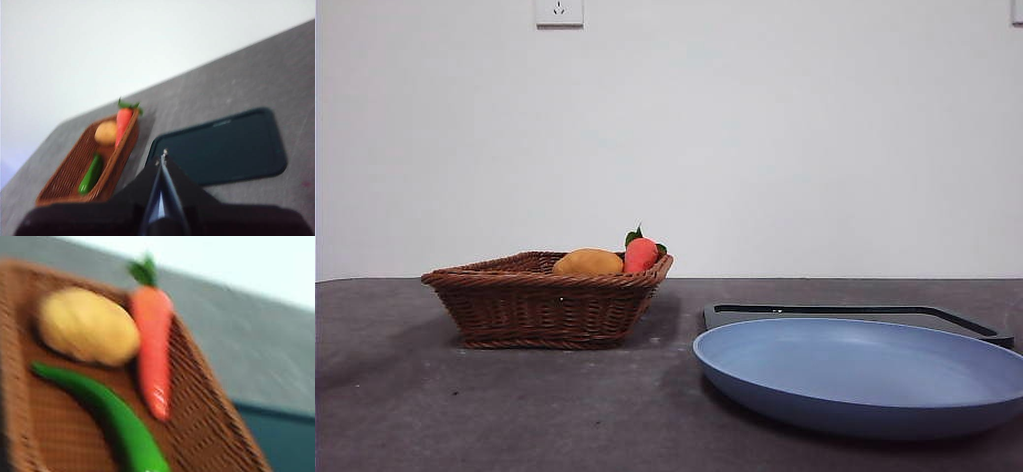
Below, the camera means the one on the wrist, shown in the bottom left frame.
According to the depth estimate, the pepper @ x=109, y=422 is 43 cm from the camera.
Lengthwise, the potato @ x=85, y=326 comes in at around 10 cm.
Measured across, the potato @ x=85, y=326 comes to 6 cm.
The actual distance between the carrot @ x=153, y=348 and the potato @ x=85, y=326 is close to 7 cm.
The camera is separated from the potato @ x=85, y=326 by 48 cm.
